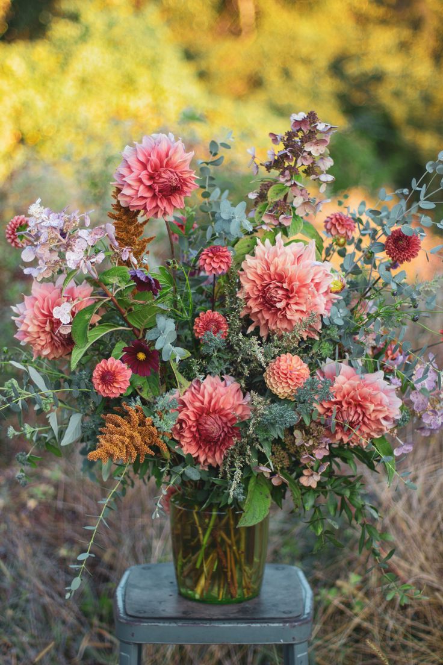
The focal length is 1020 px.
Query: distance camera the eucalyptus branch seen at 93,536
Reply in plain English.
Result: 1.68 m from the camera.
Query: Ranking the green glass vase seen at 216,553 and the lilac flower cluster seen at 64,241 by distance from the camera, which comes out farther? Reply in plain English.
Result: The green glass vase, it's more distant.
Query: What is the distance between the camera and the spot at pixel 130,254? Reply in plain English.
Result: The depth is 1.65 m.
Query: What's the range from the camera to the spot at pixel 154,418? Reply in plain English.
Result: Estimated at 1.67 m.
Query: What's the camera's distance to the spot at pixel 160,209? Reply in plain English.
Result: It's 1.69 m away.
Query: How far is the spot at pixel 288,452 from where the picture was taken? Reply in plain English.
Result: It's roughly 1.76 m from the lens.
